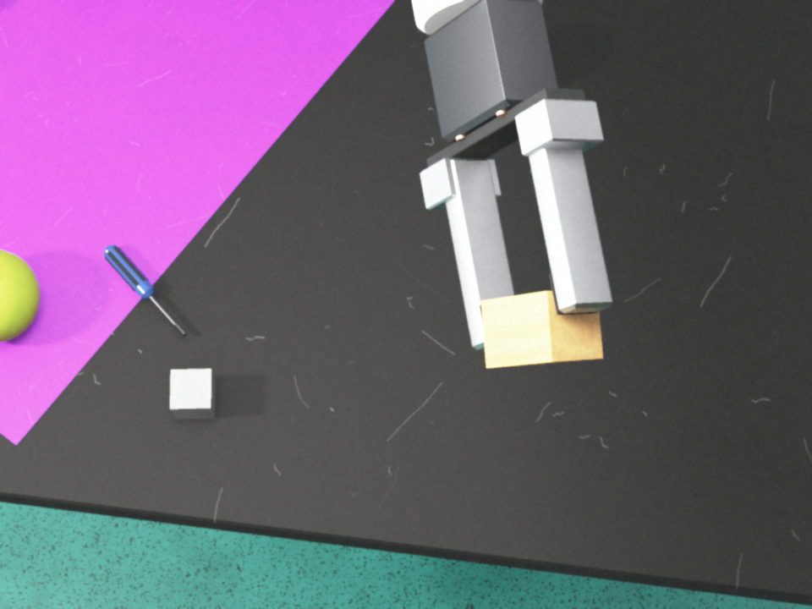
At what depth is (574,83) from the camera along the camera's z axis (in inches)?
49.26

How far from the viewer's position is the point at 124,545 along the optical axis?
2006 millimetres

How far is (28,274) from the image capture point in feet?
3.81

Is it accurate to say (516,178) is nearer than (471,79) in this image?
No

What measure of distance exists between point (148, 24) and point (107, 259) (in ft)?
0.62

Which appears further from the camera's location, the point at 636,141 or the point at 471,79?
the point at 636,141

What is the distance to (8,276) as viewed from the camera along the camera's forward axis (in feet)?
3.76

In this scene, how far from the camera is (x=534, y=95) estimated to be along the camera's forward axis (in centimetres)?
79.0

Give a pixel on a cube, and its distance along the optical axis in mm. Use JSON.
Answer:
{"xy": [193, 393], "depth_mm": 1150}

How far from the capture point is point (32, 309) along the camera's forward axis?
3.809 ft

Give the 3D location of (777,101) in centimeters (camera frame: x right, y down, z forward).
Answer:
(26.9, -14.7, 124.6)

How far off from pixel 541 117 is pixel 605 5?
51.8 centimetres

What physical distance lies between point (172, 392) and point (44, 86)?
26.2cm

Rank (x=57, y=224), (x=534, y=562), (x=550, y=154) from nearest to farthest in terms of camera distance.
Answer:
(x=550, y=154) < (x=534, y=562) < (x=57, y=224)

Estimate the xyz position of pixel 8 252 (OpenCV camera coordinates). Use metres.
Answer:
(-0.269, -0.035, 1.166)

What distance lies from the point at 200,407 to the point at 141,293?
0.322ft

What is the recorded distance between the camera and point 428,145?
1.24 m

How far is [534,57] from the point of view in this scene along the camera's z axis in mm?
816
